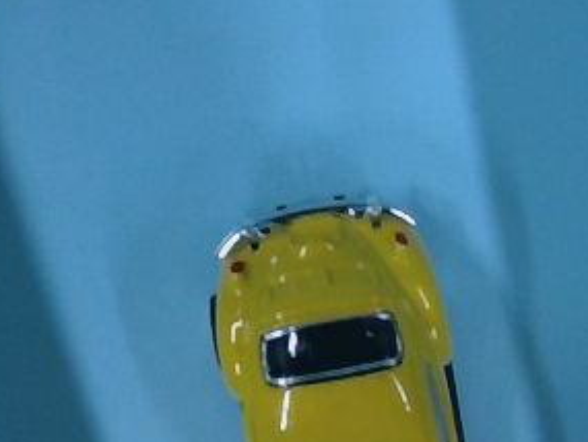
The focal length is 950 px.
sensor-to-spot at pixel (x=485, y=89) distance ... 0.194 metres.
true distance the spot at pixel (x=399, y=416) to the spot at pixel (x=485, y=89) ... 0.068 metres.
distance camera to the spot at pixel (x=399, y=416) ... 0.181 metres.
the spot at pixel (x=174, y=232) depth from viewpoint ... 0.204 metres.
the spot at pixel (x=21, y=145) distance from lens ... 0.201 metres.
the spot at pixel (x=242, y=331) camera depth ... 0.185 metres.
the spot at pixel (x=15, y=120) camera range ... 0.199 metres.
